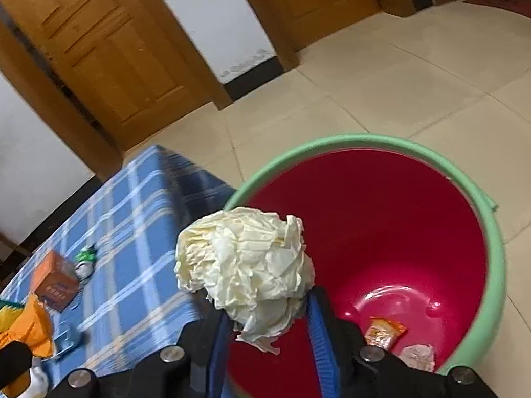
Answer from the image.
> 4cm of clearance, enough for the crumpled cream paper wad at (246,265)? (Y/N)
N
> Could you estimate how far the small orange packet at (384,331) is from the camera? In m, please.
0.370m
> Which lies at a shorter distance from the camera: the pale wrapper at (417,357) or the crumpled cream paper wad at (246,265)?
the crumpled cream paper wad
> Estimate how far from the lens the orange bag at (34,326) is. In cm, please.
13.7cm
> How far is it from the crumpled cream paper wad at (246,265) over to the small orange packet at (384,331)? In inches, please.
13.2in
